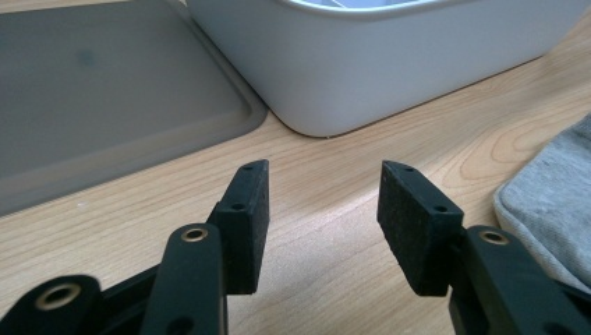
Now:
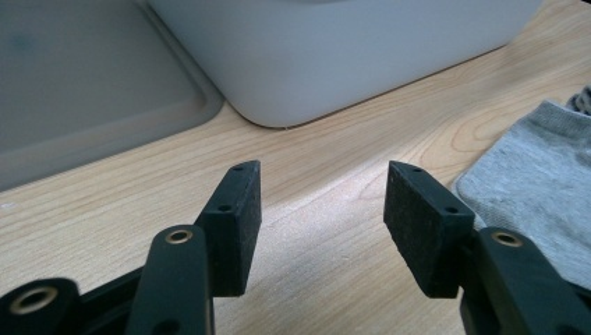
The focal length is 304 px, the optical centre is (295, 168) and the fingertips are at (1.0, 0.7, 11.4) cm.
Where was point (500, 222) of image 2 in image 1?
[548, 233]
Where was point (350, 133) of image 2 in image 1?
[389, 143]
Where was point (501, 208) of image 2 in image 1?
[548, 219]
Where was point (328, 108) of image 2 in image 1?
[367, 118]
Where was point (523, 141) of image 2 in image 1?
[567, 153]
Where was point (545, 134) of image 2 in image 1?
[589, 146]
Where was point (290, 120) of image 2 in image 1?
[331, 130]
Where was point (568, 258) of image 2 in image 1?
out of view
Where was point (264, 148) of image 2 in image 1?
[307, 156]
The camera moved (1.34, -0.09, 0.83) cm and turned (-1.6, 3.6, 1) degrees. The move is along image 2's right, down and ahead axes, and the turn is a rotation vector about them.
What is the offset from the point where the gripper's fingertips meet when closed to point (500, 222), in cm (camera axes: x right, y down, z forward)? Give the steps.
Same point in image 1: (548, 233)
Lens distortion: small
With the camera's turn undone = (548, 233) rotated by (1.6, -3.6, -1) degrees = (517, 217)
Disparity in x = 517 - 500 = 17 px
Pixels from centre = 517 - 295 = 222 px
Depth = (focal length × move right - pixels from centre × move ahead) / disparity = (304 × 1.34 - 222 × 0.83) / 17 = (407.36 - 184.26) / 17 = 223.1 / 17 = 13.1 cm
Right of the camera = (x - centre x) × depth / focal length = (500 - 295) × 13.1 / 304 = 8.8 cm
Down from the camera = (y - centre y) × depth / focal length = (222 - 168) × 13.1 / 304 = 2.3 cm
Offset = (right, down, depth) - fingertips = (8.8, 2.3, 13.1) - (1.0, 0.7, 11.4) = (7.8, 1.6, 1.7) cm
If I closed now, would that point be between the fingertips? no
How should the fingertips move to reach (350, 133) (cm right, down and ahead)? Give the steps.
Same point in image 1: (389, 143)
Lens distortion: small
With the camera's turn undone = (389, 143) rotated by (1.6, -3.6, -1) degrees = (368, 133)
Disparity in x = 368 - 350 = 18 px
Pixels from centre = 368 - 295 = 73 px
Depth = (focal length × move right - pixels from centre × move ahead) / disparity = (304 × 1.34 - 73 × 0.83) / 18 = (407.36 - 60.59) / 18 = 346.77 / 18 = 19.3 cm
Right of the camera = (x - centre x) × depth / focal length = (350 - 295) × 19.3 / 304 = 3.5 cm
Down from the camera = (y - centre y) × depth / focal length = (133 - 168) × 19.3 / 304 = -2.2 cm
Offset = (right, down, depth) - fingertips = (3.5, -2.2, 19.3) - (1.0, 0.7, 11.4) = (2.5, -2.9, 7.9) cm
If I closed now, would that point be between the fingertips? no
